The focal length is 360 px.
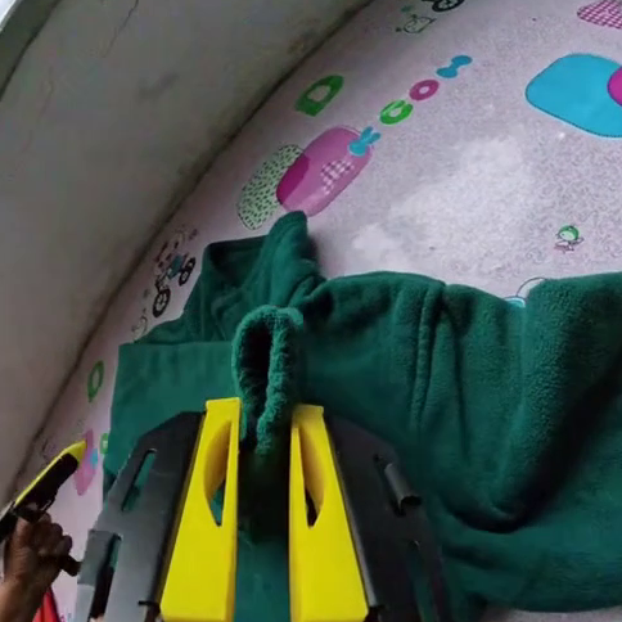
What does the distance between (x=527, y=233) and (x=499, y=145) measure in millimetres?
106

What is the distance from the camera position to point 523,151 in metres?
0.305

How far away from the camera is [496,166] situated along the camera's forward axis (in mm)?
317

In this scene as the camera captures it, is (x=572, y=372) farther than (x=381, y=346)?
No

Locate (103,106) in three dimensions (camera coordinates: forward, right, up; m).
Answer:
(0.514, -0.328, 0.370)

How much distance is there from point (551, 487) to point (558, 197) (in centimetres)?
22.8

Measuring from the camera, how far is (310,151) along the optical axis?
19.49 inches

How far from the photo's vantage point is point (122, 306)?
28.04 inches

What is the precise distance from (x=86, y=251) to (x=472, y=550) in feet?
2.600

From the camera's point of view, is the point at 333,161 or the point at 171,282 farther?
the point at 171,282

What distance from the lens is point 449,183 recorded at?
0.341 meters

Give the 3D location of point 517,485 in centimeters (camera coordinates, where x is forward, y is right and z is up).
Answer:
(18.4, 12.9, -9.6)

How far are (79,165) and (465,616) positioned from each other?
2.601 ft

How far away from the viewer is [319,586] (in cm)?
5.4

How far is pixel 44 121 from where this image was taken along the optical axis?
1.545ft

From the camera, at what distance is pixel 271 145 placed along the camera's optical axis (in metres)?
0.567

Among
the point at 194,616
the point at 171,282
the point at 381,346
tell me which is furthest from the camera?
the point at 171,282

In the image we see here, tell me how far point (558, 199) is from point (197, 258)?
49.3 cm

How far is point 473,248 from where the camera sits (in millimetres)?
301

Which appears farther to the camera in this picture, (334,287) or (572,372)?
(334,287)

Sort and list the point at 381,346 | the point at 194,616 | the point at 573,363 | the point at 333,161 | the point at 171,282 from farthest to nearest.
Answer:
the point at 171,282 → the point at 333,161 → the point at 381,346 → the point at 573,363 → the point at 194,616

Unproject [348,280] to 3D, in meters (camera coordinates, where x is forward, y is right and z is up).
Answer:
(0.317, 0.033, 0.027)

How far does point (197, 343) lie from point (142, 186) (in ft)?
1.333
